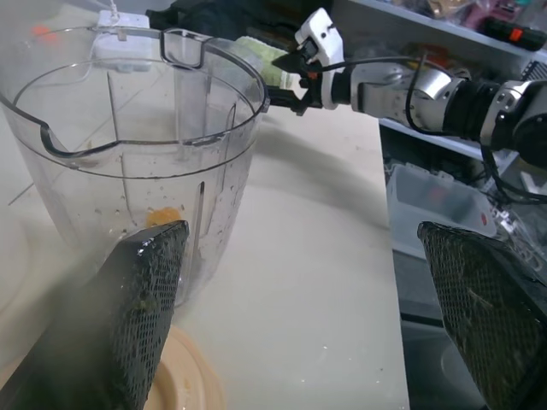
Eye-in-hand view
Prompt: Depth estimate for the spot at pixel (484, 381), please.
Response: 69 millimetres

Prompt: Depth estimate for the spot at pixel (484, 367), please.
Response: 70 millimetres

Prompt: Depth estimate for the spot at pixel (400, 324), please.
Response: 306 millimetres

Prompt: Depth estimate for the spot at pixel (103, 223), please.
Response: 168 millimetres

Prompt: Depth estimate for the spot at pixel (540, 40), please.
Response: 1154 millimetres

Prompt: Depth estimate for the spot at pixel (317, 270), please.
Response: 331 millimetres

